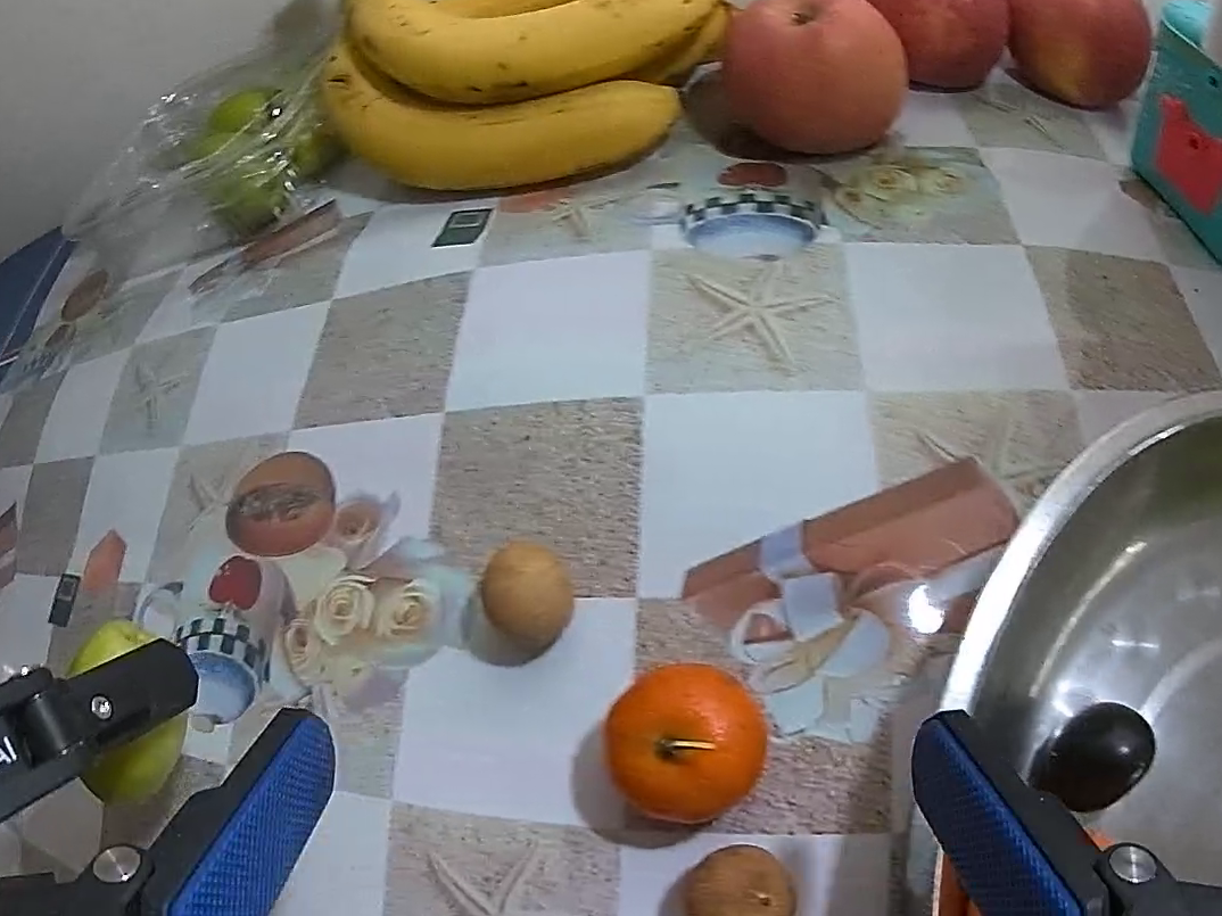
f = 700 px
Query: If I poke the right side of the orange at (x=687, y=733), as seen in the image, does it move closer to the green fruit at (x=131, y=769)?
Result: yes
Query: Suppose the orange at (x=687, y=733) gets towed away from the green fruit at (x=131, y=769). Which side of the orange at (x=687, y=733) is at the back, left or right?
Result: left
